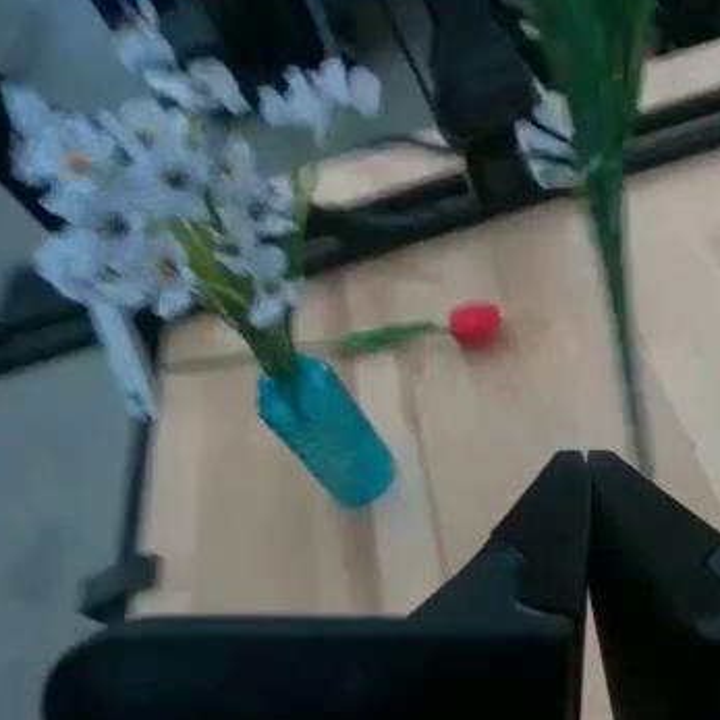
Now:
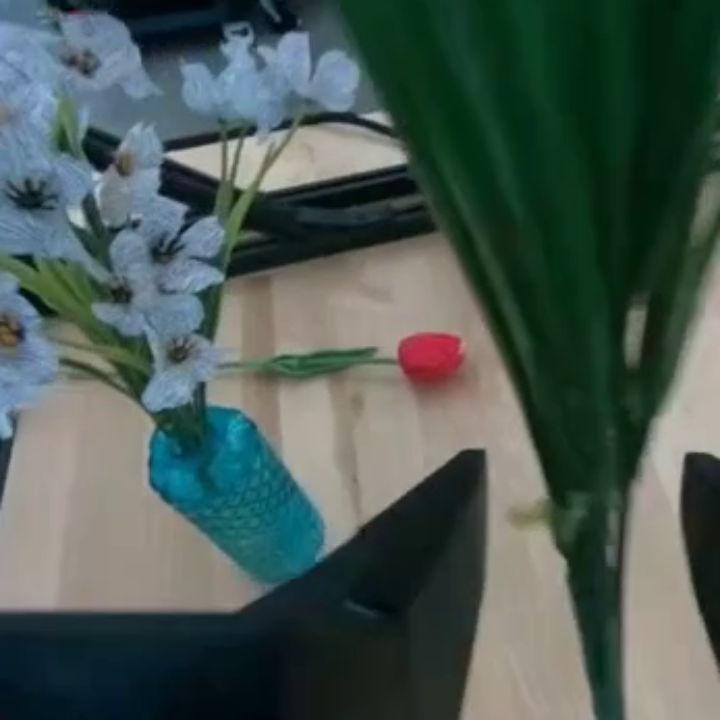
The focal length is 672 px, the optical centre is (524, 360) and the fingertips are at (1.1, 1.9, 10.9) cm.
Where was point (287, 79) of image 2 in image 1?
[331, 92]
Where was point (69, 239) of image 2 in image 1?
[198, 203]
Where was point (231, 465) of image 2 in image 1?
[315, 399]
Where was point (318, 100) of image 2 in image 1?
[356, 108]
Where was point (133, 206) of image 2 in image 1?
[239, 186]
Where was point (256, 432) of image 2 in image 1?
[335, 376]
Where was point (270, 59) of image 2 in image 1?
[316, 78]
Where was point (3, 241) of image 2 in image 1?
[162, 208]
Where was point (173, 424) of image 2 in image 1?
[270, 356]
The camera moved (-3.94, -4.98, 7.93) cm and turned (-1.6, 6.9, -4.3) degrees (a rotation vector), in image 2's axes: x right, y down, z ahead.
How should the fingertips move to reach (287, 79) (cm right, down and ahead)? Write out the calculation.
Match in image 1: (331, 92)
Lens distortion: small, but there's too little parallax to triangulate reliably
Estimated depth: about 21.5 cm
Right of the camera: about -7.7 cm
Down from the camera: about -9.1 cm
Offset = (right, down, depth) - fingertips = (-7.7, -9.1, 21.5) - (1.1, 1.9, 10.9) = (-8.8, -11.0, 10.6) cm
Between the fingers? no
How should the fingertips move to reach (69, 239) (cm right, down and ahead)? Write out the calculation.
Match in image 1: (198, 203)
Lens distortion: small
With the camera's turn undone = (198, 203) rotated by (1.6, -6.9, 4.3) degrees = (103, 142)
Parallax in y = 142 - 239 = -97 px
Pixels from centre = 142 - 360 = -218 px
Depth = (focal length * move down - pixels from centre * move ahead) / parallax = (672 * (-4.98) - (-218) * 7.93) / (-97) = (-3346.56 - (-1728.74)) / (-97) = -1617.82 / (-97) = 16.7 cm
Right of the camera = (x - centre x) * depth / focal length = (69 - 524) * 16.7 / 672 = -11.3 cm
Down from the camera = (y - centre y) * depth / focal length = (239 - 360) * 16.7 / 672 = -3.0 cm
Offset = (right, down, depth) - fingertips = (-11.3, -3.0, 16.7) - (1.1, 1.9, 10.9) = (-12.4, -4.9, 5.8) cm
Between the fingers? no
